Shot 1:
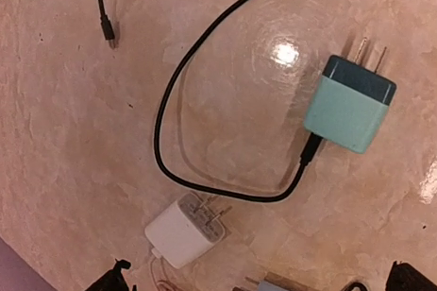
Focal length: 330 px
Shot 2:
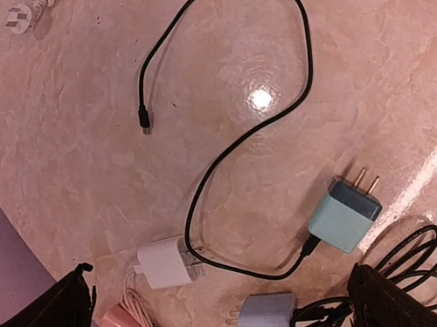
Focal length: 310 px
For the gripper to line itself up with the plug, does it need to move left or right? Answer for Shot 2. Right.
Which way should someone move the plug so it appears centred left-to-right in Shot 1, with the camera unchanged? Left.
